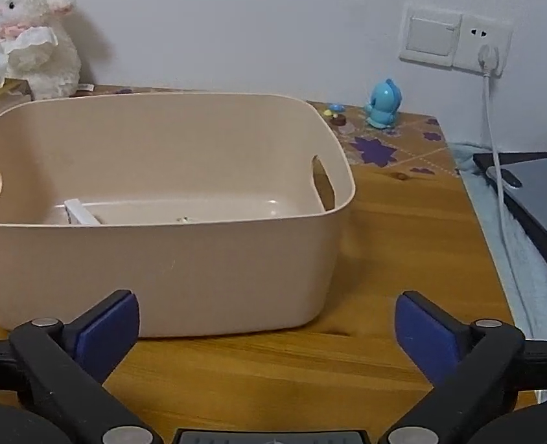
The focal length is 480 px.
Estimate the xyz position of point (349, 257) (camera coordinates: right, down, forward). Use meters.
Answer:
(0.071, 0.034, 0.451)

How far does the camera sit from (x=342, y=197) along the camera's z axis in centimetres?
34.2

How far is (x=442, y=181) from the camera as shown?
575 mm

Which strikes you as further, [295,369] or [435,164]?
[435,164]

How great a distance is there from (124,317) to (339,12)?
0.659 metres

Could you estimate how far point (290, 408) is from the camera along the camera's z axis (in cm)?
31.6

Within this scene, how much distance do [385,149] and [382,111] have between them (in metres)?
0.072

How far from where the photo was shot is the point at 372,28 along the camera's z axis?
681mm

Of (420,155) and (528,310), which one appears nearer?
(528,310)

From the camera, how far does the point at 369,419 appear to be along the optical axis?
0.310m

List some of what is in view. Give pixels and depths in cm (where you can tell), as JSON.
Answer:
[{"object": "beige plastic basket", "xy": [161, 276], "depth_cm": 29.9}, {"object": "blue figurine", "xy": [384, 103], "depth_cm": 66.4}, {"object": "white box", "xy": [81, 213]}]

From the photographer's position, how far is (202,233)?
282mm

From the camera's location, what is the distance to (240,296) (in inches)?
12.72

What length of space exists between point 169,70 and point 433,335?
73.1 centimetres

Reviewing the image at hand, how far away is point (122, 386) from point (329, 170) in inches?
8.98

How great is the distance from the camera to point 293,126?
0.448 m

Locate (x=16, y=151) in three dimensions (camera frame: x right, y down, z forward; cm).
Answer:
(-24.6, -6.4, 41.6)

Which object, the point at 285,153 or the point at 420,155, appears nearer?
the point at 285,153
